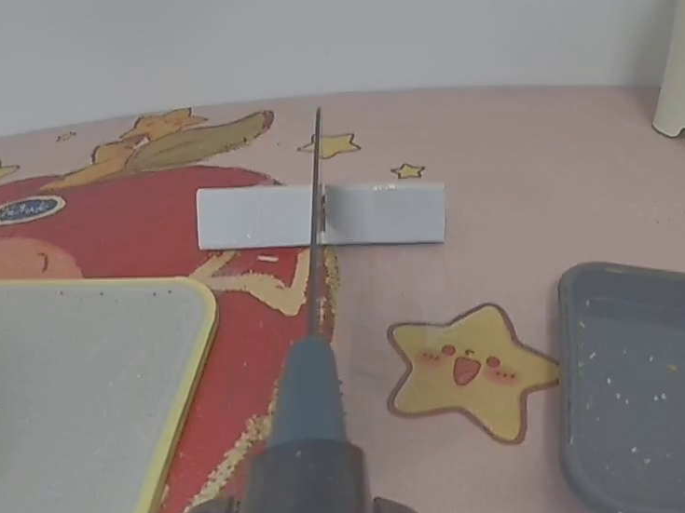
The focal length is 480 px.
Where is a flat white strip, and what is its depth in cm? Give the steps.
Pixel: (384, 214)
Edges: (196, 219), (444, 212)
Span in pixels = √((444 − 196)² + (219 − 212)²) = 248 px
True span ≈ 11.1 cm
Distance from the camera = focal length × true span / span in pixels = 480 × 11.1 / 248 = 21.5 cm
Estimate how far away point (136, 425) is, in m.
0.15
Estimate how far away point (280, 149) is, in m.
0.31
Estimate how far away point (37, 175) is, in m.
0.34
